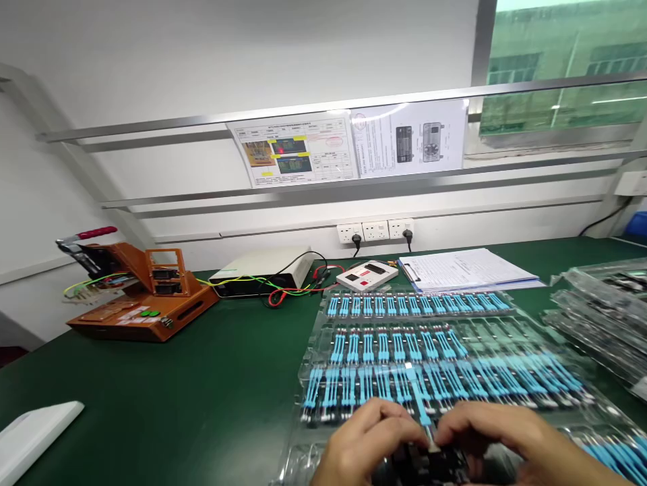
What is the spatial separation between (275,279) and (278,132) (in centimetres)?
48.3

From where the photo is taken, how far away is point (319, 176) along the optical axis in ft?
1.97

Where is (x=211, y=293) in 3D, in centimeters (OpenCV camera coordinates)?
(-28.4, 17.5, 60.7)

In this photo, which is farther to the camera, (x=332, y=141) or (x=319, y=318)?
(x=332, y=141)

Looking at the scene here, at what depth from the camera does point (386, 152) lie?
534 millimetres

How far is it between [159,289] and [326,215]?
521 mm

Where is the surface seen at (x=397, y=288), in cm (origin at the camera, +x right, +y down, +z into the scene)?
(18.3, 14.7, 49.5)

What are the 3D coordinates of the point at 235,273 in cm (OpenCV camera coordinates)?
(-22.3, 10.4, 59.9)

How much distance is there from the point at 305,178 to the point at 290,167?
52mm

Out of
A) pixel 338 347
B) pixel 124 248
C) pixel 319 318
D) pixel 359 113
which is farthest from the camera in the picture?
pixel 124 248

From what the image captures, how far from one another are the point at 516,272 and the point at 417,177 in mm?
455

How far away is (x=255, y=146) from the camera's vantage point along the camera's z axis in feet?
1.93

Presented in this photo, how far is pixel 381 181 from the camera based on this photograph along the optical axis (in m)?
0.65

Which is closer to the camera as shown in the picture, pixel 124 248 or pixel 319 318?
pixel 319 318

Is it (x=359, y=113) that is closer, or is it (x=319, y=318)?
(x=319, y=318)

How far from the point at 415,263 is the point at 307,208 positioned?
44.2cm

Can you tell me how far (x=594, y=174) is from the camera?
1.728 feet

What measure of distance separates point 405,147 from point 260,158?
0.38 m

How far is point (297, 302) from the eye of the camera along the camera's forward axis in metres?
0.56

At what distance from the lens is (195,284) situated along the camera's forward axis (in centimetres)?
57.8

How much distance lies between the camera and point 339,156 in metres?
0.56

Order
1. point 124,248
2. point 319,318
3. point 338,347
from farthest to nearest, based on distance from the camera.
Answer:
1. point 124,248
2. point 319,318
3. point 338,347

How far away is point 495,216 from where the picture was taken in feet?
2.30
